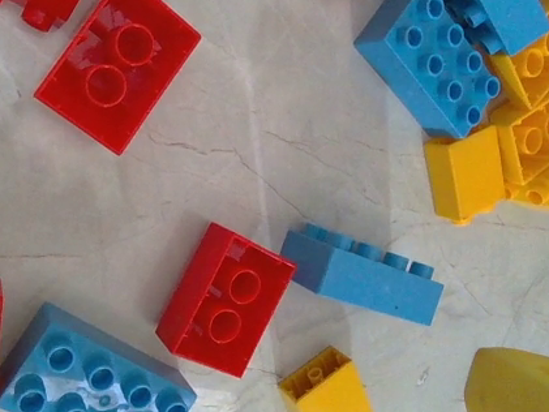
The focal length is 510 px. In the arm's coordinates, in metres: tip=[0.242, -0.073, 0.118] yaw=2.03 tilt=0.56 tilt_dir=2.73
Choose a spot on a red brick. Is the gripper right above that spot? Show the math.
Red brick: pixel (226, 299)
Spot straight below the gripper: (86, 253)
Error right in the picture ≈ 0.047 m
Error up in the picture ≈ -0.019 m
Picture right, in the arm's axes = (cos(yaw), sin(yaw)) = (cos(2.03), sin(2.03)) = (-0.443, 0.896)
Picture up, in the arm's axes = (-sin(yaw), cos(yaw)) = (-0.896, -0.443)
Move = error right × picture right + error up × picture up = 0.047 × (-0.443, 0.896) + (-0.019) × (-0.896, -0.443) = (-0.004, 0.051) m
Goal = tip + move = (0.242, -0.073) + (-0.004, 0.051) = (0.238, -0.022) m
Distance to move = √((-0.004)² + 0.051²) = 0.051 m
Lined up (within 0.02 m)? 0.051 ≥ 0.02, so no
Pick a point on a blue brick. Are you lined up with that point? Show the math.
Blue brick: pixel (94, 382)
Spot straight below the gripper: (86, 253)
Error right in the picture ≈ -0.004 m
Error up in the picture ≈ -0.039 m
Picture right, in the arm's axes = (cos(yaw), sin(yaw)) = (cos(2.03), sin(2.03)) = (-0.443, 0.896)
Picture up, in the arm's axes = (-sin(yaw), cos(yaw)) = (-0.896, -0.443)
Move = error right × picture right + error up × picture up = -0.004 × (-0.443, 0.896) + (-0.039) × (-0.896, -0.443) = (0.037, 0.014) m
Goal = tip + move = (0.242, -0.073) + (0.037, 0.014) = (0.279, -0.059) m
Distance to move = √(0.037² + 0.014²) = 0.040 m
Lined up (within 0.02 m)? 0.040 ≥ 0.02, so no
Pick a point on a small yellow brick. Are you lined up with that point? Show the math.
Small yellow brick: pixel (327, 402)
Spot straight below the gripper: (86, 253)
Error right in the picture ≈ 0.097 m
Error up in the picture ≈ -0.074 m
Picture right, in the arm's axes = (cos(yaw), sin(yaw)) = (cos(2.03), sin(2.03)) = (-0.443, 0.896)
Picture up, in the arm's axes = (-sin(yaw), cos(yaw)) = (-0.896, -0.443)
Move = error right × picture right + error up × picture up = 0.097 × (-0.443, 0.896) + (-0.074) × (-0.896, -0.443) = (0.023, 0.120) m
Goal = tip + move = (0.242, -0.073) + (0.023, 0.120) = (0.265, 0.047) m
Distance to move = √(0.023² + 0.120²) = 0.122 m
Lined up (within 0.02 m)? 0.122 ≥ 0.02, so no
